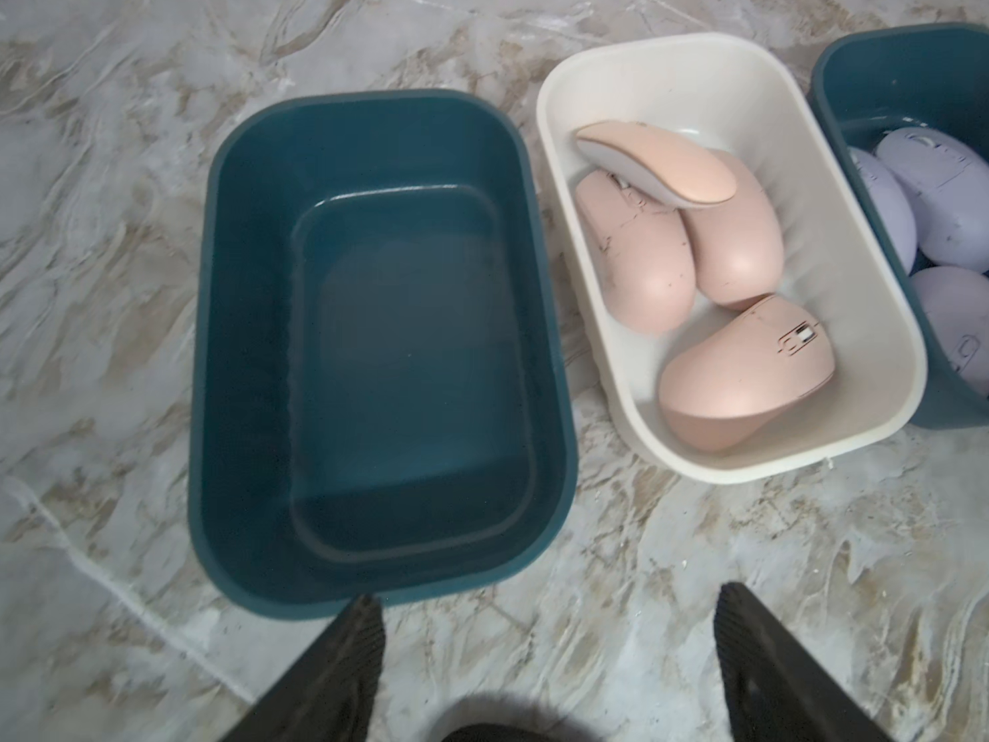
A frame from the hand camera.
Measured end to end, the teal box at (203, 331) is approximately two hundred forty millimetres.
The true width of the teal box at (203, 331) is one hundred sixty-two millimetres.
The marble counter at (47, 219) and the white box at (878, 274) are four hundred ninety-two millimetres apart.
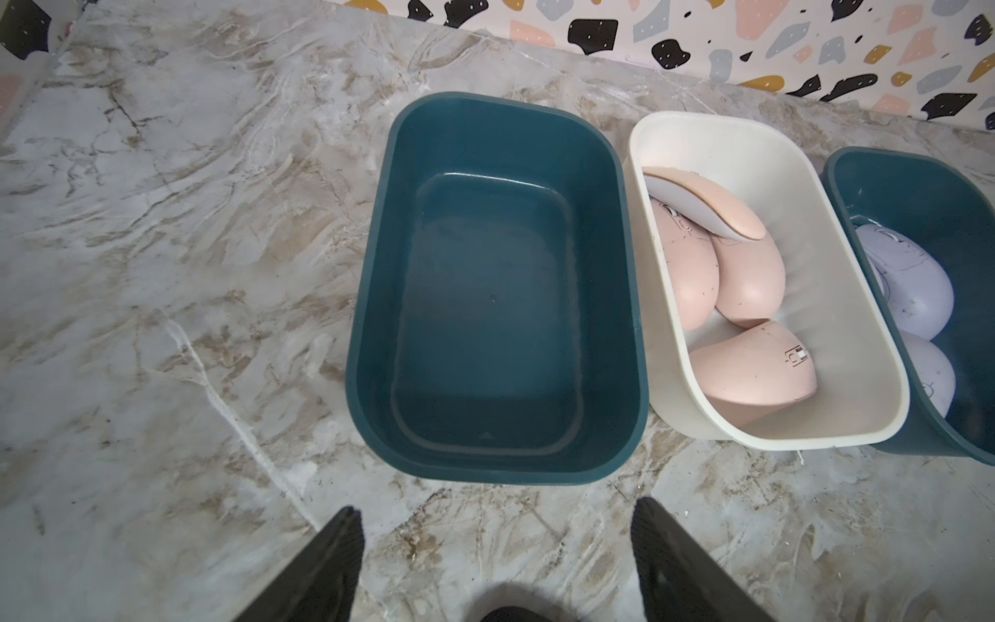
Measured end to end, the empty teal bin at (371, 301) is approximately two hundred thirty-nine millimetres.
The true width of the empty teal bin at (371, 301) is one hundred sixty-two millimetres.
